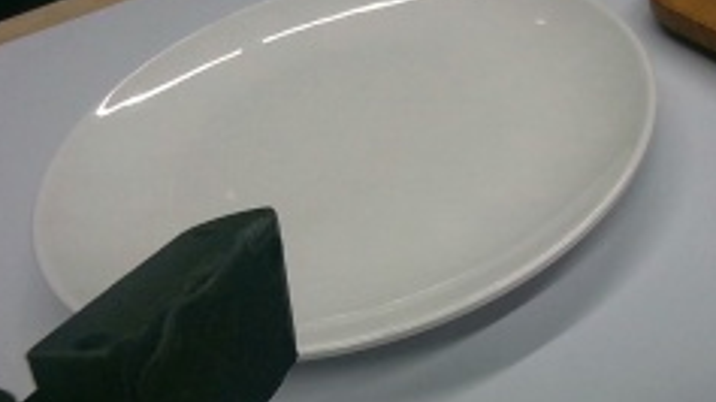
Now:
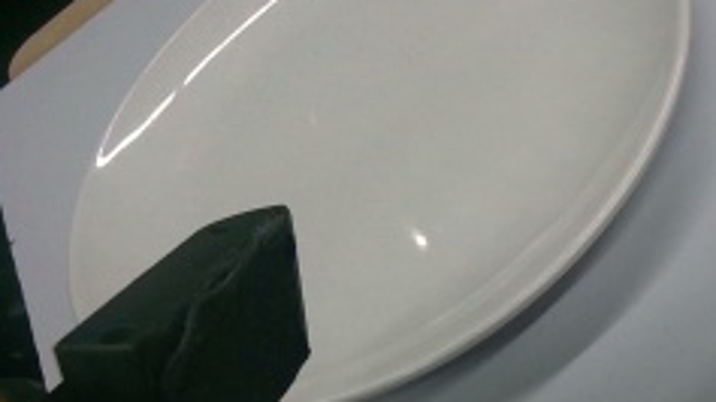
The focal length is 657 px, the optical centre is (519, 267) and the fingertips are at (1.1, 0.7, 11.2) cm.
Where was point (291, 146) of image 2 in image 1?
[276, 151]
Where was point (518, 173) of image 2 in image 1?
[488, 202]
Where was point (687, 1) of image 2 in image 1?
[654, 102]
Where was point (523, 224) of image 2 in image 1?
[488, 240]
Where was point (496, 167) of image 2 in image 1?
[469, 194]
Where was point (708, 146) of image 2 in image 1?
[656, 209]
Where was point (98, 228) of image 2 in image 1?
[69, 183]
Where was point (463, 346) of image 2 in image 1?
[424, 325]
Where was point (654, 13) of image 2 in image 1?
[625, 106]
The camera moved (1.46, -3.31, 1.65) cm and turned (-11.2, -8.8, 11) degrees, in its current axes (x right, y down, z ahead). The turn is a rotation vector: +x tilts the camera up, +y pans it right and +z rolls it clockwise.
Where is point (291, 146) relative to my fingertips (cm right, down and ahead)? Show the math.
Match in image 1: (276, 151)
Lens distortion: small
With the camera's turn undone = (276, 151) rotated by (11.2, 8.8, -11) degrees = (347, 62)
Disparity in y = 62 - 146 = -84 px
Pixels from centre = 62 - 267 = -205 px
Depth = (focal length * move down - pixels from centre * move ahead) / disparity = (657 * (-3.31) - (-205) * 1.65) / (-84) = (-2174.67 - (-338.25)) / (-84) = -1836.42 / (-84) = 21.9 cm
Right of the camera = (x - centre x) * depth / focal length = (291 - 519) * 21.9 / 657 = -7.6 cm
Down from the camera = (y - centre y) * depth / focal length = (146 - 267) * 21.9 / 657 = -4.0 cm
Offset = (right, down, depth) - fingertips = (-7.6, -4.0, 21.9) - (1.1, 0.7, 11.2) = (-8.7, -4.7, 10.7) cm
Between the fingers? no
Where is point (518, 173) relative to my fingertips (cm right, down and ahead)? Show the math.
Match in image 1: (488, 202)
Lens distortion: small
With the camera's turn undone = (488, 202) rotated by (11.2, 8.8, -11) degrees = (565, 66)
Disparity in y = 66 - 173 = -107 px
Pixels from centre = 66 - 267 = -201 px
Depth = (focal length * move down - pixels from centre * move ahead) / disparity = (657 * (-3.31) - (-201) * 1.65) / (-107) = (-2174.67 - (-331.65)) / (-107) = -1843.02 / (-107) = 17.2 cm
Right of the camera = (x - centre x) * depth / focal length = (518 - 519) * 17.2 / 657 = 0.0 cm
Down from the camera = (y - centre y) * depth / focal length = (173 - 267) * 17.2 / 657 = -2.5 cm
Offset = (right, down, depth) - fingertips = (0.0, -2.5, 17.2) - (1.1, 0.7, 11.2) = (-1.1, -3.2, 6.0) cm
Between the fingers? no
